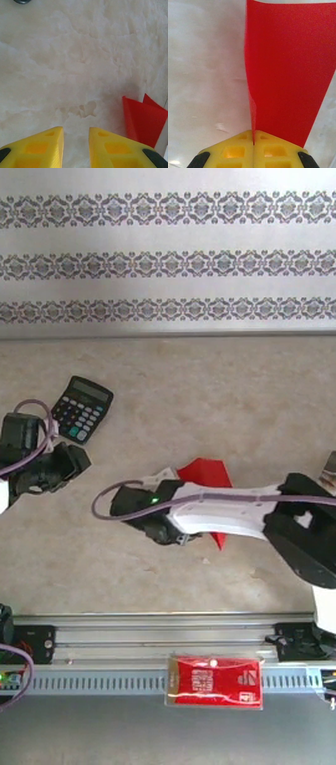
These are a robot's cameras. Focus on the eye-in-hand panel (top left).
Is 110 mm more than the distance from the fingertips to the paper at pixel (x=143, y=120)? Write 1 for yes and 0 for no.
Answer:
0
